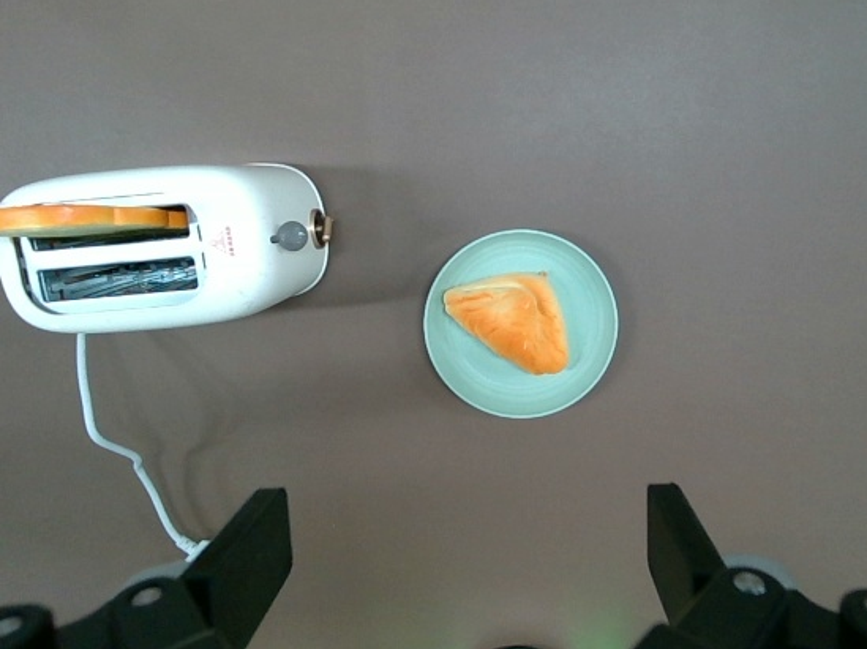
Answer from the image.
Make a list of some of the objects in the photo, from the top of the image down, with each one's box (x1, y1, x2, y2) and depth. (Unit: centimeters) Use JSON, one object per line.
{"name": "white toaster", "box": [0, 164, 332, 333], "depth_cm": 47.9}
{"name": "triangular bread pastry", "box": [0, 204, 188, 238], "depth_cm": 41.8}
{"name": "light green plate", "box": [423, 229, 617, 418], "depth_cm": 64.8}
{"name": "triangular bread pastry", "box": [444, 273, 569, 374], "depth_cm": 60.3}

